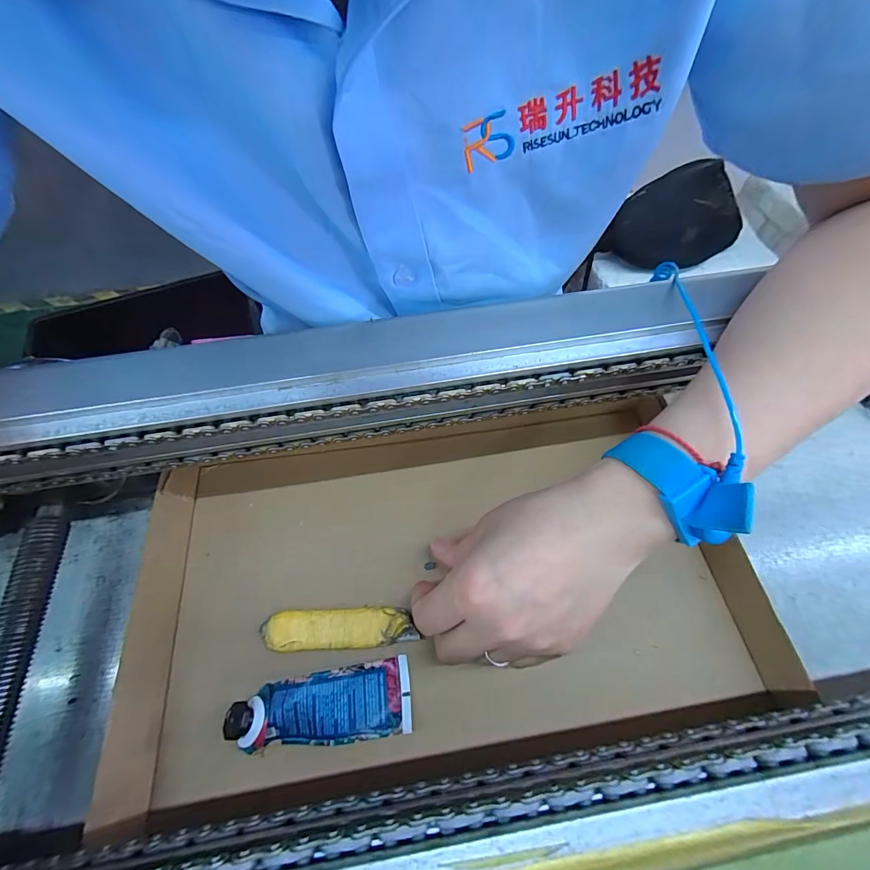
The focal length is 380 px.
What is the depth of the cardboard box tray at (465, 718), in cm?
24.6
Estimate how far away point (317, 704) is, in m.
0.203
